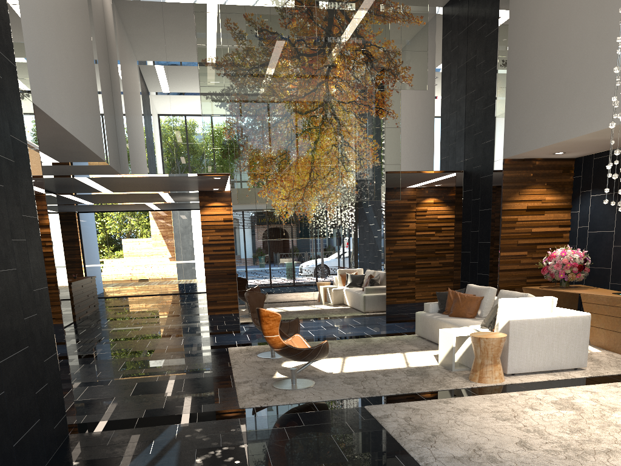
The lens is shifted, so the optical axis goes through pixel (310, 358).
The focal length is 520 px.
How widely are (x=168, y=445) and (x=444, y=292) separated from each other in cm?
539

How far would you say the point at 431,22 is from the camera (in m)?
9.14

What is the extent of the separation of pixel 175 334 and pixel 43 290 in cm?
558

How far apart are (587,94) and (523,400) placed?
4.22m

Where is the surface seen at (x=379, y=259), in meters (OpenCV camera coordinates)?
(1.30, -1.87, 9.84)

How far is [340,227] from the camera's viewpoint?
28.4 feet

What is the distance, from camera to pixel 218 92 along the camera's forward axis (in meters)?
7.89

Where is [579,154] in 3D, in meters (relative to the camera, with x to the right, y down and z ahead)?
(4.27, -3.24, 8.30)

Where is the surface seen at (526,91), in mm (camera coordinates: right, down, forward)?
(3203, -3950, 7746)

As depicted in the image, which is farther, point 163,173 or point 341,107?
point 163,173

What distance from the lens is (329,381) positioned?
6.06 meters

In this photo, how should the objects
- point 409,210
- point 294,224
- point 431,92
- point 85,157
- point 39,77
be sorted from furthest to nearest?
point 409,210, point 431,92, point 294,224, point 85,157, point 39,77

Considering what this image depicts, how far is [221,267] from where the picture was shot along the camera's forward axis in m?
12.2

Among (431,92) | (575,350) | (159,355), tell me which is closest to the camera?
(575,350)

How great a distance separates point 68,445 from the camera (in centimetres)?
438

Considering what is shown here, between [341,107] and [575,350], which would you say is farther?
[341,107]

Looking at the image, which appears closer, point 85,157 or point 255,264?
point 85,157

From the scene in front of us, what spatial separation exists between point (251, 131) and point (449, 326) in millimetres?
4240

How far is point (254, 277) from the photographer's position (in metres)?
9.47

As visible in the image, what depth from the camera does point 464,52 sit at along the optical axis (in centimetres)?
935

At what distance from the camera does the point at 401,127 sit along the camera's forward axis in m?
9.41

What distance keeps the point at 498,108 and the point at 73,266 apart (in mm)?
13769

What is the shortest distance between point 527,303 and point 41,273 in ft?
16.6
